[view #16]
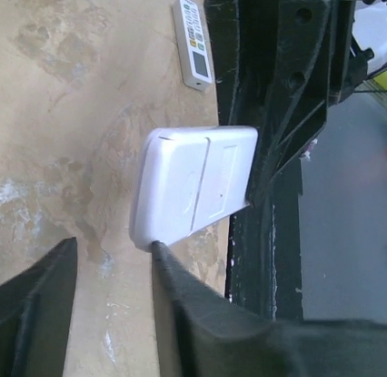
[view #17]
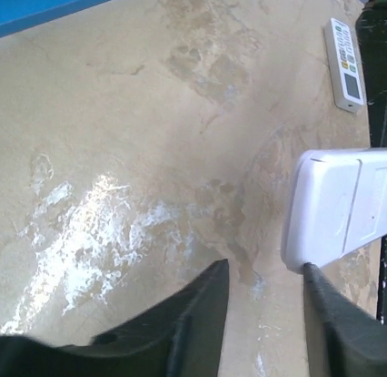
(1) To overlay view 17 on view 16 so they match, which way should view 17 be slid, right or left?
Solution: left
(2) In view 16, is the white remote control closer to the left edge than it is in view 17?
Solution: yes
